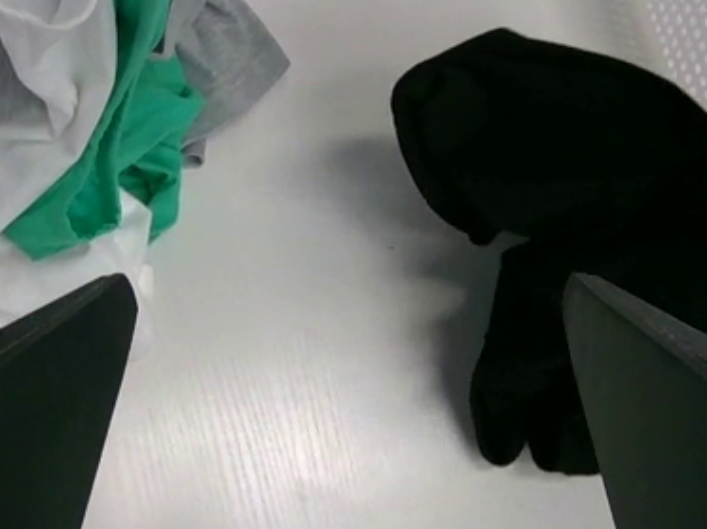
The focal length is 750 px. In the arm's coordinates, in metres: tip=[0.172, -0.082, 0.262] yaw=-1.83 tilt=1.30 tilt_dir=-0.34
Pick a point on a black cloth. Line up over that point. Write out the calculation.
Black cloth: pixel (567, 148)
Going straight down, the gripper lands at: (203, 429)
Gap right in the picture ≈ 0.145 m
Gap up in the picture ≈ 0.118 m
Picture right, in the arm's axes = (cos(yaw), sin(yaw)) = (cos(-1.83), sin(-1.83)) = (-0.256, -0.967)
Picture up, in the arm's axes = (-sin(yaw), cos(yaw)) = (0.967, -0.256)
Move = gap right · picture right + gap up · picture up = 0.145 · (-0.256, -0.967) + 0.118 · (0.967, -0.256) = (0.077, -0.170) m
Goal = tip + move = (0.172, -0.082) + (0.077, -0.170) = (0.249, -0.252) m
Distance to move = √(0.077² + (-0.170)²) = 0.187 m
Already lined up (within 0.02 m)? 0.187 ≥ 0.02, so no
